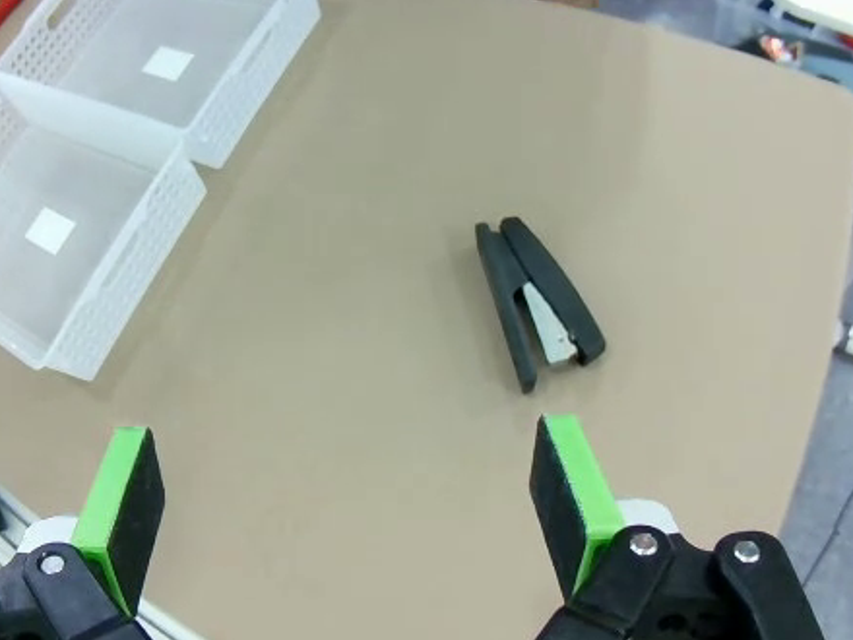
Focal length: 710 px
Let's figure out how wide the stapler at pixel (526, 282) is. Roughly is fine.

53 mm

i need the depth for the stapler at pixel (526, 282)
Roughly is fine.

465 mm

